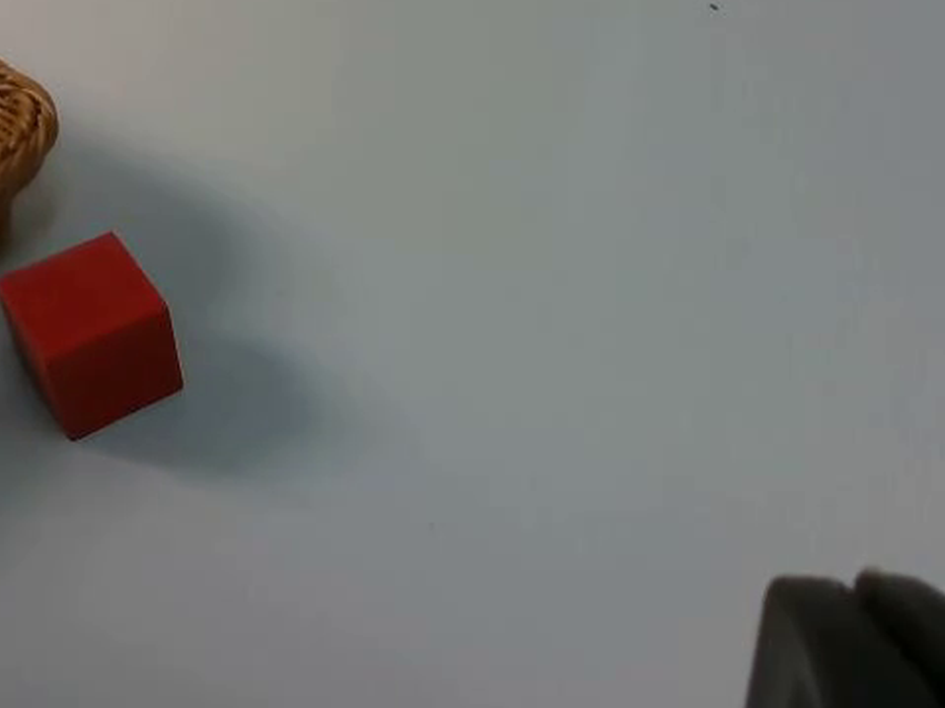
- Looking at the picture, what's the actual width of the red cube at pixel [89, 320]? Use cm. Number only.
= 5.3
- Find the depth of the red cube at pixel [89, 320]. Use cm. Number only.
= 44.2
